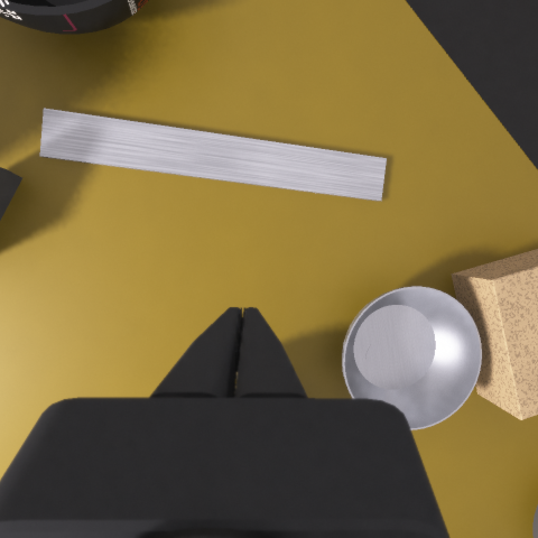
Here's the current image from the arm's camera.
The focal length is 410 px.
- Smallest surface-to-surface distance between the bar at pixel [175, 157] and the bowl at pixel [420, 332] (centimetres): 7
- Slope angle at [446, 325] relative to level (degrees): 55
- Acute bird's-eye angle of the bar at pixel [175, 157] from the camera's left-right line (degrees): 6
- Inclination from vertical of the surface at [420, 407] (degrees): 28
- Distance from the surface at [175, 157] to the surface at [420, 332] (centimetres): 22
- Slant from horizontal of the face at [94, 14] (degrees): 88
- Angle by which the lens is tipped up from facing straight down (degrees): 7
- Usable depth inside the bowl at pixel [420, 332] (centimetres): 3
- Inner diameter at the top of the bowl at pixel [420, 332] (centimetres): 10
